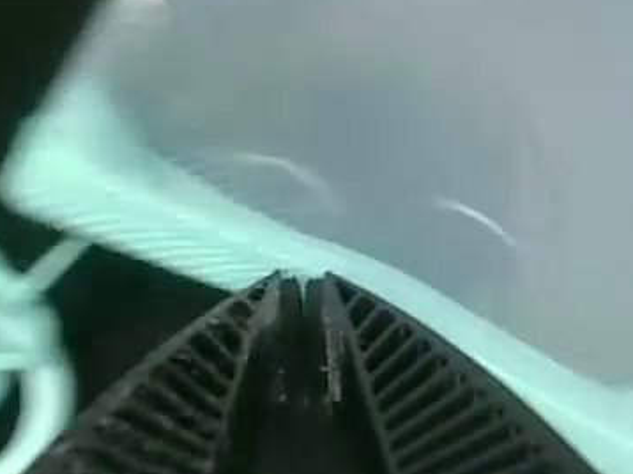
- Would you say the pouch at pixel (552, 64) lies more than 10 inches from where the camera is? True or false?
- False.
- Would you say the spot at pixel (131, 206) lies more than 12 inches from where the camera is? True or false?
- False.
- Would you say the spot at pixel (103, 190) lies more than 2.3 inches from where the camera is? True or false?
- True.
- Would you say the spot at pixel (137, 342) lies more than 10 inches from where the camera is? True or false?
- False.
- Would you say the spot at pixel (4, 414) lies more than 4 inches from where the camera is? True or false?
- True.
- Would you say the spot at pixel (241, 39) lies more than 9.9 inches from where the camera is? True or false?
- False.
